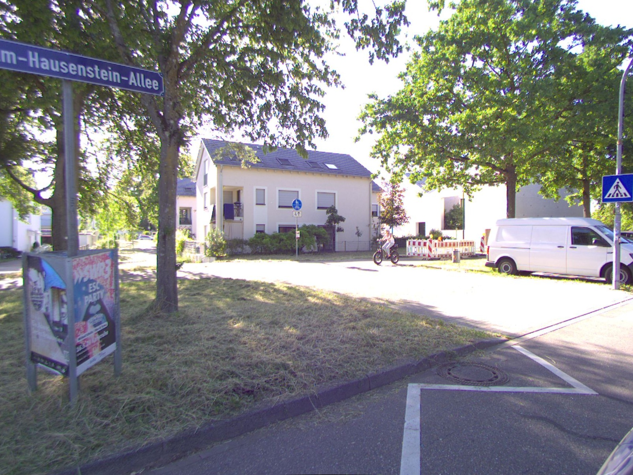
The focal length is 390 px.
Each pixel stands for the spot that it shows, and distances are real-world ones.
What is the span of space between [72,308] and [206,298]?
221 centimetres

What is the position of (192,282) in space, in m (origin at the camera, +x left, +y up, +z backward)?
(3.40, -1.18, -10.95)

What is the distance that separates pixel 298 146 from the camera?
8154mm

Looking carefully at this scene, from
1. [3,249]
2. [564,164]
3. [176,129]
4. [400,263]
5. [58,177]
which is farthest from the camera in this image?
[3,249]

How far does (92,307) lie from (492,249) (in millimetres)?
13202

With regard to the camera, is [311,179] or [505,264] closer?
[505,264]

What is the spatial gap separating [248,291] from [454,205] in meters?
48.5

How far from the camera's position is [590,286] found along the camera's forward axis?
1076 centimetres

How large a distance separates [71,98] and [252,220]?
97.0ft

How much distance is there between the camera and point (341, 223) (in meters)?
36.1

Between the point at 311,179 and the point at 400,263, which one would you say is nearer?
the point at 400,263

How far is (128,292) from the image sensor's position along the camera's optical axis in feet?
30.6

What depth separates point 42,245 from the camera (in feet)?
10.7

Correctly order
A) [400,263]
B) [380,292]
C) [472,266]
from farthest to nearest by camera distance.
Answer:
[400,263] > [472,266] > [380,292]

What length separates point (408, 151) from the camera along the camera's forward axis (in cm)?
1876

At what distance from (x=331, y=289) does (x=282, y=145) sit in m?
3.80

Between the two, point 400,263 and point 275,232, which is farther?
point 275,232

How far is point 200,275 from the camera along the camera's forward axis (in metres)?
13.2

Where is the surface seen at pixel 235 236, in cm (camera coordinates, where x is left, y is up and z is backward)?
(654, 4, -3190)

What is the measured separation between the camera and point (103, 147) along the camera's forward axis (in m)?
19.1

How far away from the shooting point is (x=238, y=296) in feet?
26.8

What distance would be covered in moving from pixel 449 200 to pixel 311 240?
3320 centimetres

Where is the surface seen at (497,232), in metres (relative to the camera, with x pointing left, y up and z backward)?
(-6.89, 0.17, -14.67)
